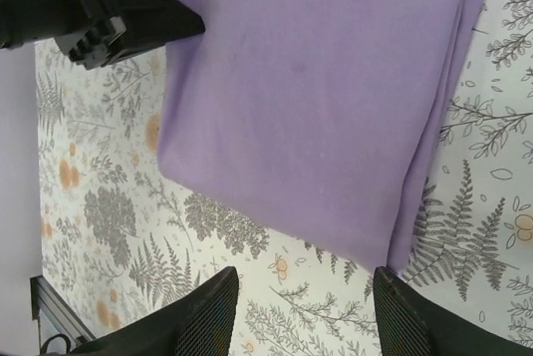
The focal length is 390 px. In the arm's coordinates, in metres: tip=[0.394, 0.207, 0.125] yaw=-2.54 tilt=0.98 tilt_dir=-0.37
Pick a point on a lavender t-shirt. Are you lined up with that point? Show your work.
Lavender t-shirt: at (308, 101)
Spot straight below the gripper: (425, 240)
Offset right in the image: about -0.083 m
Offset up in the image: about 0.089 m
Image right, in the arm's axes = (cos(yaw), sin(yaw)) = (cos(-2.54), sin(-2.54)) = (-0.824, -0.566)
Image up, in the arm's axes = (-sin(yaw), cos(yaw)) = (0.566, -0.824)
Move = offset right * image right + offset up * image up = -0.083 * (-0.824, -0.566) + 0.089 * (0.566, -0.824) = (0.119, -0.026) m
New position = tip + move = (0.394, 0.207) + (0.119, -0.026) = (0.513, 0.181) m
Length of the move = sqrt(0.119^2 + (-0.026)^2) = 0.122 m
Lined up (within 0.02 m)? 0.122 >= 0.02, so no
